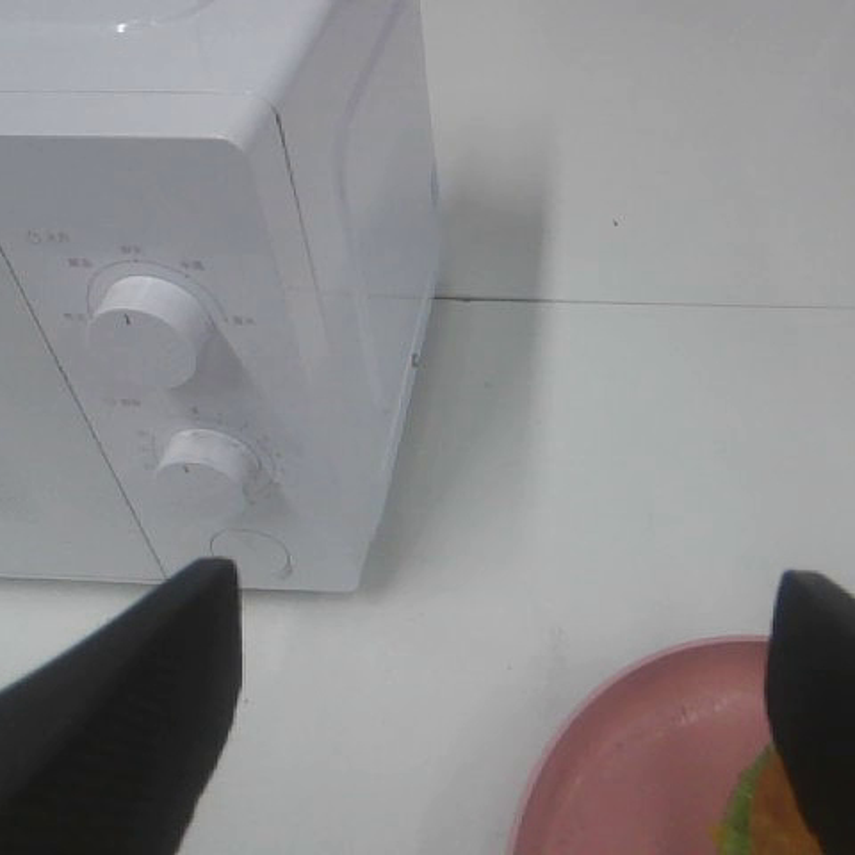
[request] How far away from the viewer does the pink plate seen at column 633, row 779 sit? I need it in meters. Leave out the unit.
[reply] 0.363
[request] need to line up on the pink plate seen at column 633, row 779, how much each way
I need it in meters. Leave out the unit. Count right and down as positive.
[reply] +0.052, +0.202
